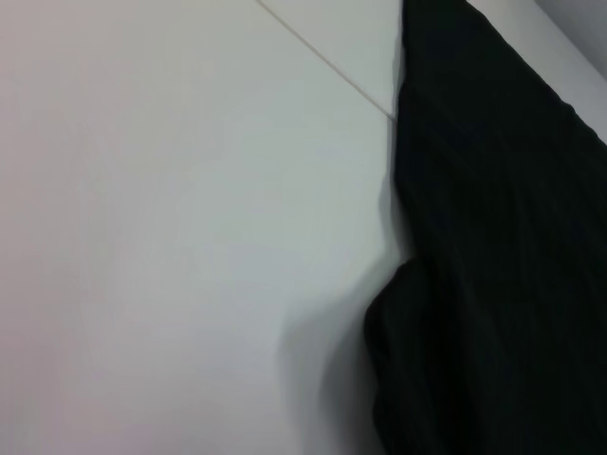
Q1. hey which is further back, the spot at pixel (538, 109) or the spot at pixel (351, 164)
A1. The spot at pixel (538, 109)

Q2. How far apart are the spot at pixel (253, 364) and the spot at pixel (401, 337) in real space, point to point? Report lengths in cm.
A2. 8.2 centimetres

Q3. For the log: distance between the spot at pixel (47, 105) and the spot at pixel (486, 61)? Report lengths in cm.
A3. 41.3 centimetres

